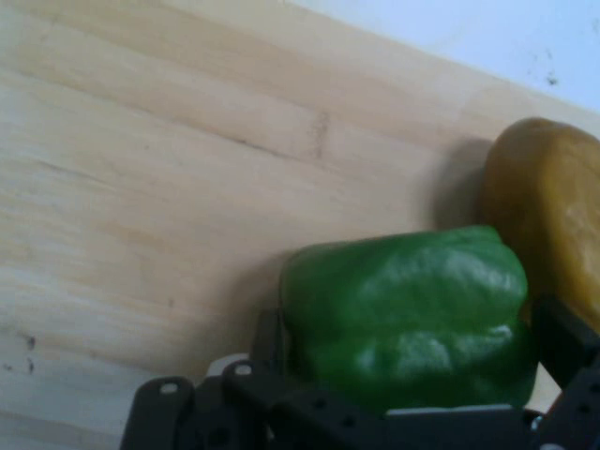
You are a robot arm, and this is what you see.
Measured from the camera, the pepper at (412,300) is 0.16 m away.
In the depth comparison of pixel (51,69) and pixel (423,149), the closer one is pixel (51,69).
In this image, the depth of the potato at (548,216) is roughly 0.20 m.
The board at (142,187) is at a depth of 0.22 m.
